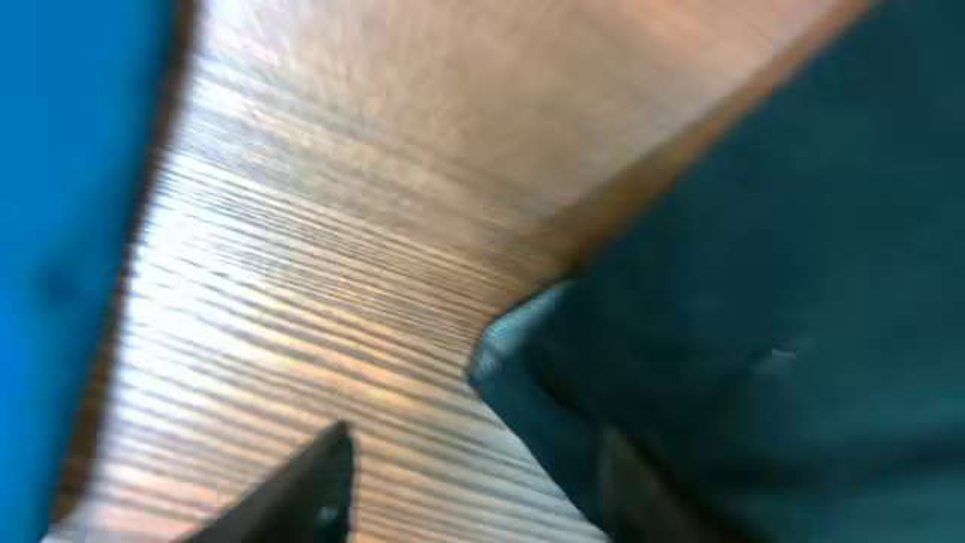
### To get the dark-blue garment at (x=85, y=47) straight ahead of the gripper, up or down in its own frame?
up

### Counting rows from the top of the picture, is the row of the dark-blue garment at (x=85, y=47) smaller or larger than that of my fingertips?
smaller

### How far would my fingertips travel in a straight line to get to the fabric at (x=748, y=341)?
approx. 14.1 centimeters

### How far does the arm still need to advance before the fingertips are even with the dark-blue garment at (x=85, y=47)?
approx. 5.6 centimeters

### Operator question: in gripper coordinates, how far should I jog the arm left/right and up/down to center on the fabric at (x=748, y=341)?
right 10.4 centimeters, down 3.5 centimeters

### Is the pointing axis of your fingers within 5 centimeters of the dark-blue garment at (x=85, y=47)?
no

